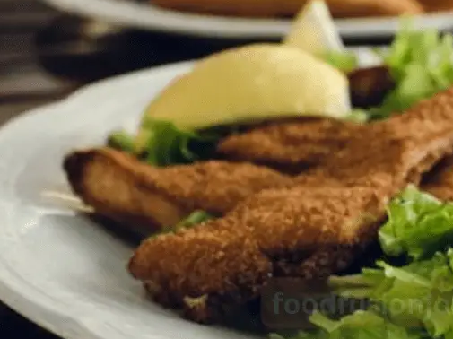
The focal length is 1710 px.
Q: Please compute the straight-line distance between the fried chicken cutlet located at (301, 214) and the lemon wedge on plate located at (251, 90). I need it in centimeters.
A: It comes to 9.4 cm.
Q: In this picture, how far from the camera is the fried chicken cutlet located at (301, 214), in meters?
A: Somewhere near 0.473 m.
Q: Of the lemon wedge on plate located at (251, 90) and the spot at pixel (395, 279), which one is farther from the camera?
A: The lemon wedge on plate located at (251, 90) is farther.
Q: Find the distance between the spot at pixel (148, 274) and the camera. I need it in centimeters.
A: 46.6 cm or so.
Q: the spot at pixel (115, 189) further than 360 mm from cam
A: Yes.
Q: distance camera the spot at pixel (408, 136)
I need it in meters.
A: Roughly 0.519 m.
